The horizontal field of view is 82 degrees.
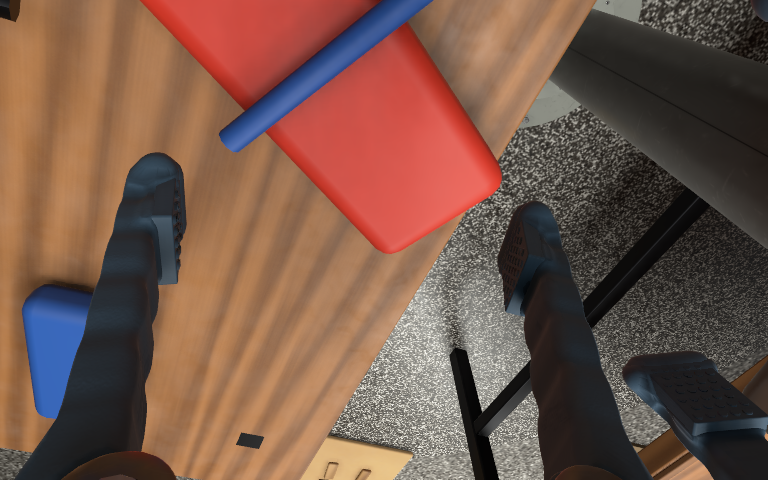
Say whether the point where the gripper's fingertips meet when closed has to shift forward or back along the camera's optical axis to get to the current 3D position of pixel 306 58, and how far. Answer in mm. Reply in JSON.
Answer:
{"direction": "forward", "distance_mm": 139}

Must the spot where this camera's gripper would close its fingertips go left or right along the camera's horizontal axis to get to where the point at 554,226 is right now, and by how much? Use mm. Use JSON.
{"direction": "right", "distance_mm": 76}

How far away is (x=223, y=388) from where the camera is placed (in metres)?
0.643

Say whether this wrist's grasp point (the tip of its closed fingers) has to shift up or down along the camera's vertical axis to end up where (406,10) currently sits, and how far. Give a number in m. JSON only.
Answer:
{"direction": "up", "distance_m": 0.137}

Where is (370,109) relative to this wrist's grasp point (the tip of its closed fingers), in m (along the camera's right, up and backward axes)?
(0.002, 0.089, -0.162)

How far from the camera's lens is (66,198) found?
1.504 ft

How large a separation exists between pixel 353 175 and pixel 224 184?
0.165 m

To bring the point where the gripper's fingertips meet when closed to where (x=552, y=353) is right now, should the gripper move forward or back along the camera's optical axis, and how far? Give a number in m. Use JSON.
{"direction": "back", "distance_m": 0.062}

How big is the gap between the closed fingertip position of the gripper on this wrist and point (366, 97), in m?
0.185

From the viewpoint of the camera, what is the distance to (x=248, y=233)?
0.493m

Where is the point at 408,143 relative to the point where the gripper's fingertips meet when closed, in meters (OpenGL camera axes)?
(0.032, 0.067, -0.179)

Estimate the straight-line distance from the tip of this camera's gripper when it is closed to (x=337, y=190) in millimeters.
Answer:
206

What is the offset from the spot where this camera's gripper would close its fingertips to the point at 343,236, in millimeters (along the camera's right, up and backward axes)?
(-34, -7, -325)

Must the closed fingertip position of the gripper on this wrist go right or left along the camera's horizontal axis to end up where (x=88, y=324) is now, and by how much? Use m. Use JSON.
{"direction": "left", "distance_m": 0.049}

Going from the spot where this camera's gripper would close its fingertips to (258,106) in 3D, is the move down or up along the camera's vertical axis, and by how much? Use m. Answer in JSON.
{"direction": "up", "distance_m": 0.085}

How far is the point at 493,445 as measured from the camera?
232.0cm

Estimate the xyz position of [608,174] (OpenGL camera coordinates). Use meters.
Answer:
(0.728, 0.212, -1.432)

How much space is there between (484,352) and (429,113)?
5.607 feet

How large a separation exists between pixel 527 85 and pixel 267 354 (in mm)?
463

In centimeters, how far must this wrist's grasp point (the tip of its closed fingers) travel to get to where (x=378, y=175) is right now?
19.9
